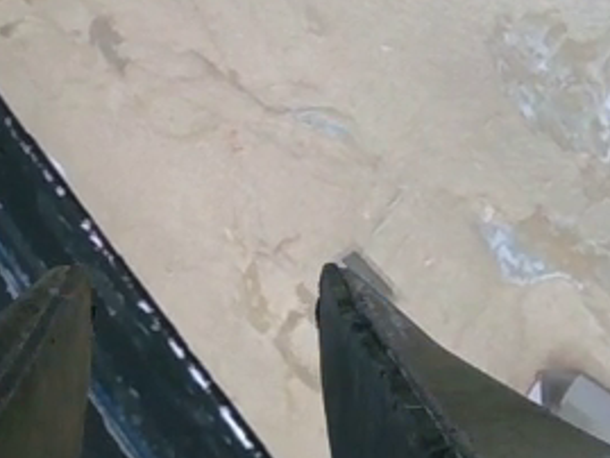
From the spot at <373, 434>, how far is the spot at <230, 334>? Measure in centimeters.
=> About 25.8 centimeters.
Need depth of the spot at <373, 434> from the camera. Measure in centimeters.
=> The depth is 10.5 centimeters.
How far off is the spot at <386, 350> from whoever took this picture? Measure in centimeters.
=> The spot at <386, 350> sits about 11.0 centimeters away.
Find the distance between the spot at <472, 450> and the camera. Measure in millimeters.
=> I'd say 84 millimeters.
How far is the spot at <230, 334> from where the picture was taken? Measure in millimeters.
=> Maybe 360 millimeters.
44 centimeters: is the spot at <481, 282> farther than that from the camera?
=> Nope
